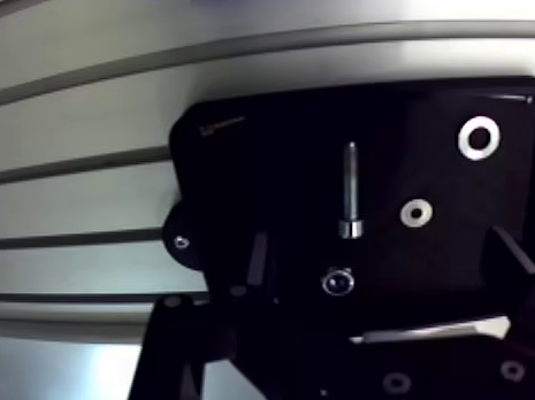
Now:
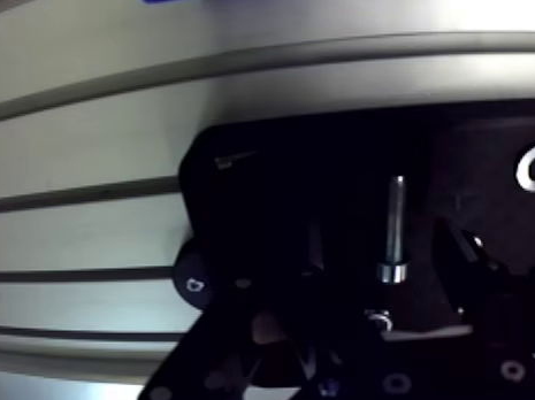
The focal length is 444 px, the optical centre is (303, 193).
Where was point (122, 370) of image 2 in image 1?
[117, 332]
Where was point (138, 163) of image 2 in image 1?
[135, 135]
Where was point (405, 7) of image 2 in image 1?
[357, 3]
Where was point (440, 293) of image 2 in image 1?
[397, 253]
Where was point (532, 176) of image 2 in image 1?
[472, 145]
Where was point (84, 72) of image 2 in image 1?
[92, 58]
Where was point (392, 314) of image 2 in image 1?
[355, 271]
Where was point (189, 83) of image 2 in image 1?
[179, 67]
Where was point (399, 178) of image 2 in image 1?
[351, 143]
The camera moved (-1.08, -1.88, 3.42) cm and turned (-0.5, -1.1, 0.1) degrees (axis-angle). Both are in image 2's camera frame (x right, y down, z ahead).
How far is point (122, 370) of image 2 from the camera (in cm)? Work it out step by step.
Same point in image 1: (117, 332)
Lens distortion: too large to triangulate
Depth ≈ 25.4 cm
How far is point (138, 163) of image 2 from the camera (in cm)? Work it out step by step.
Same point in image 1: (135, 135)
Lens distortion: too large to triangulate
Depth ≈ 18.6 cm
